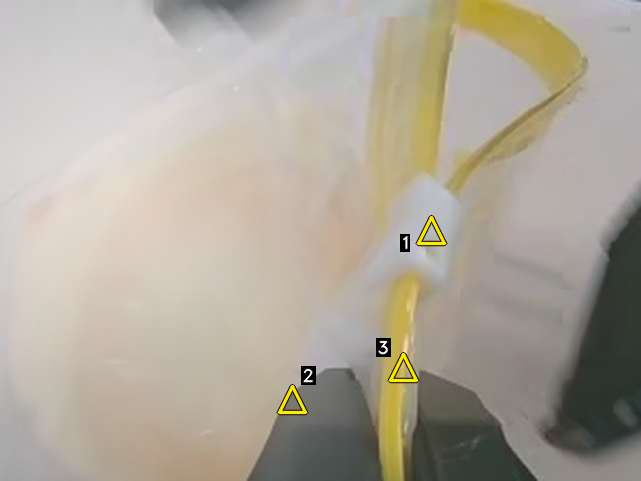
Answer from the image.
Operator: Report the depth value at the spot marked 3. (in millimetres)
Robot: 73 millimetres
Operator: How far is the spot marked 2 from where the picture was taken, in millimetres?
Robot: 78 millimetres
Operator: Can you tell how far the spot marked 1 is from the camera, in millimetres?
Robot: 82 millimetres
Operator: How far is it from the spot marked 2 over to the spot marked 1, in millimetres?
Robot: 21 millimetres
